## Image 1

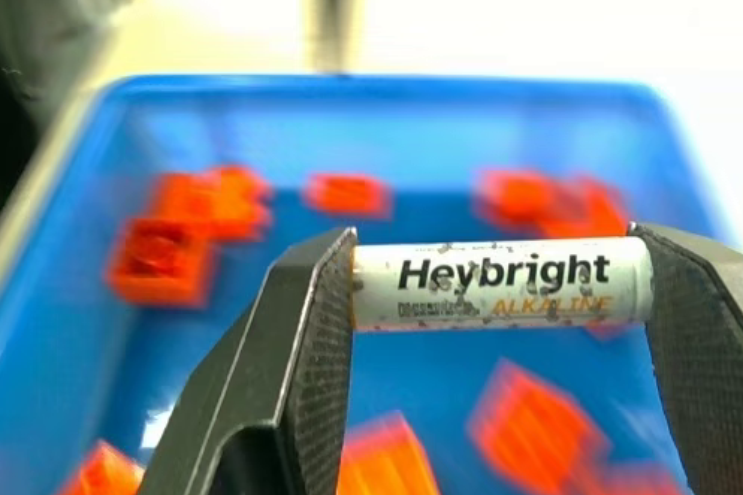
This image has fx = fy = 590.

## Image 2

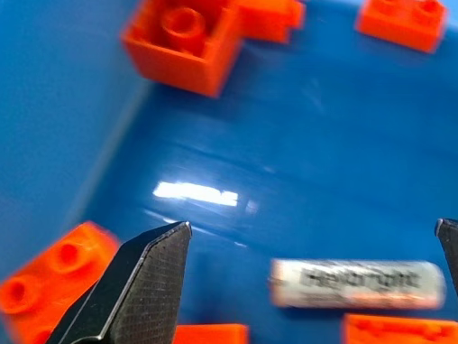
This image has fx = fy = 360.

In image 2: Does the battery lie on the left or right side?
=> Right
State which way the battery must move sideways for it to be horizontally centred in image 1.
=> Left
